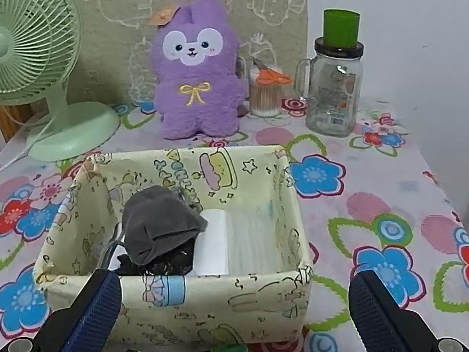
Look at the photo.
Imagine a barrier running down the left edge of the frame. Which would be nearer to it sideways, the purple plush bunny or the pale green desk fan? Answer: the pale green desk fan
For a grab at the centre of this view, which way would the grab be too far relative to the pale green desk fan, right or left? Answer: right
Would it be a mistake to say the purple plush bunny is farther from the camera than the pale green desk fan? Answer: no
